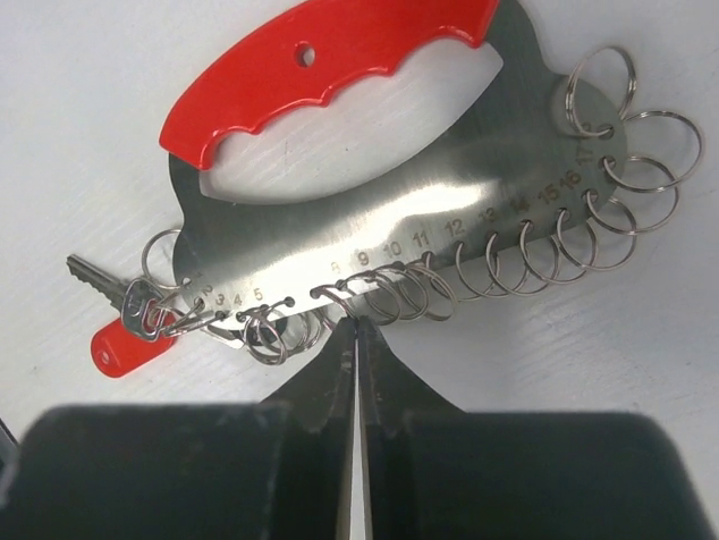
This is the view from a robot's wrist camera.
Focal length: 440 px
Say the depth of the point at [44, 253]. Give it in centimetres. Digits only. -> 18.7
What's the camera depth reading for the point at [332, 297]? Give it in centimetres. Digits only. -> 14.8
What's the straight distance from the point at [694, 327] over to the point at [115, 376]? Give it in centimetres. Digits only. -> 21.3
